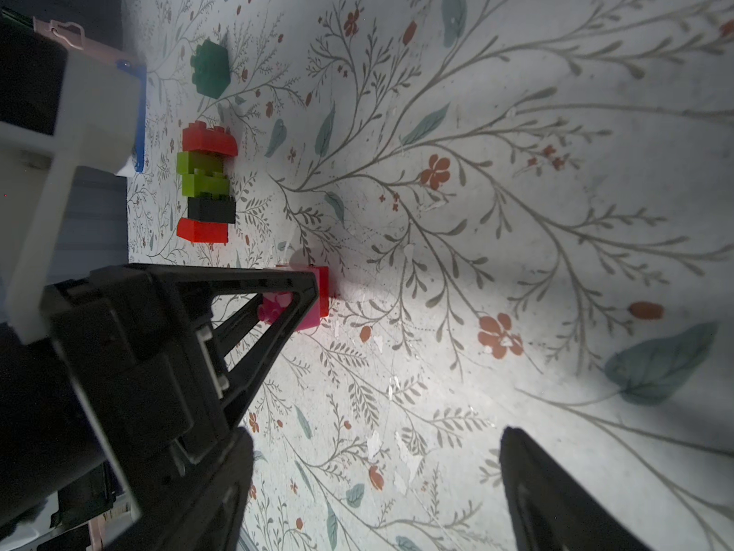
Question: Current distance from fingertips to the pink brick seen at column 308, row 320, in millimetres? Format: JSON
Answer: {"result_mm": 105}

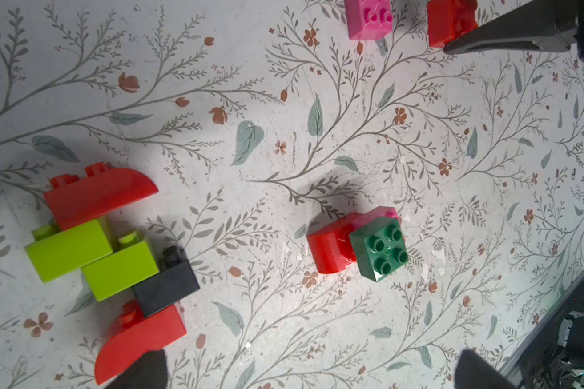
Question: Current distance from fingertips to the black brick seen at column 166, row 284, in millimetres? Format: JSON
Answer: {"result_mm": 108}

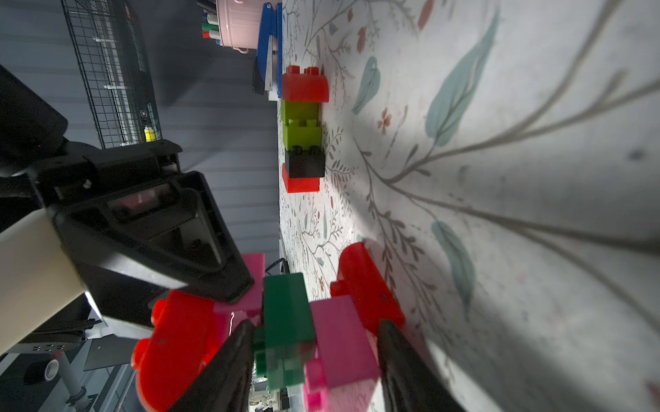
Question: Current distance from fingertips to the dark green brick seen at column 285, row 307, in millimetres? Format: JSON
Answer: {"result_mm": 18}

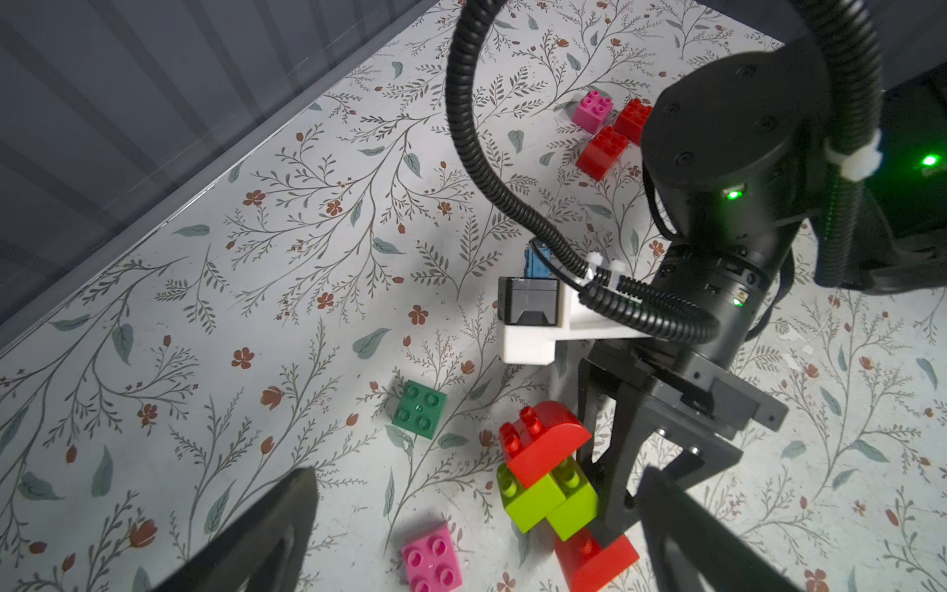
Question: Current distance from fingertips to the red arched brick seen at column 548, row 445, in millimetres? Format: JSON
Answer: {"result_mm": 106}

